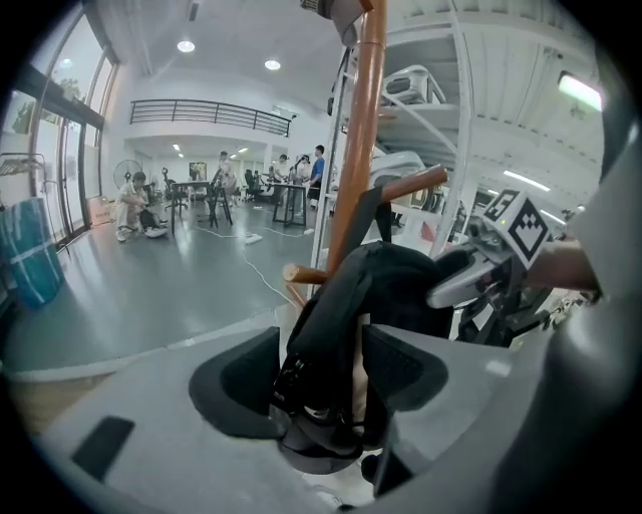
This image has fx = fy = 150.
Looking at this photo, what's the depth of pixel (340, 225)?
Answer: about 17 centimeters
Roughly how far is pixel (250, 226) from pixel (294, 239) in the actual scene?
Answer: about 89 centimeters
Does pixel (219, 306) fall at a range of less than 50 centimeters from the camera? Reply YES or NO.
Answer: NO
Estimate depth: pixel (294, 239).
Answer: about 216 centimeters
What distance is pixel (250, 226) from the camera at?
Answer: about 241 centimeters
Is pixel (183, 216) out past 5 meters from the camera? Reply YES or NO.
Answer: NO
